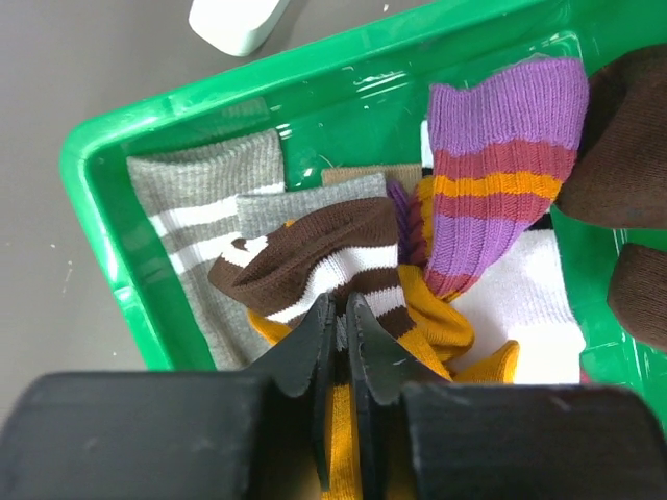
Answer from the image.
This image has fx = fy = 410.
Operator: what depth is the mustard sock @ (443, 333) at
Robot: 6.4 in
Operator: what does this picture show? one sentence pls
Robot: A dark gripper reaches into a green bin holding several knitted socks, some striped and some plain, on a grey surface.
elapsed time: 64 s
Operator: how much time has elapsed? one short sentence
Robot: 64 s have elapsed.
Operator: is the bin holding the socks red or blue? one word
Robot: Green
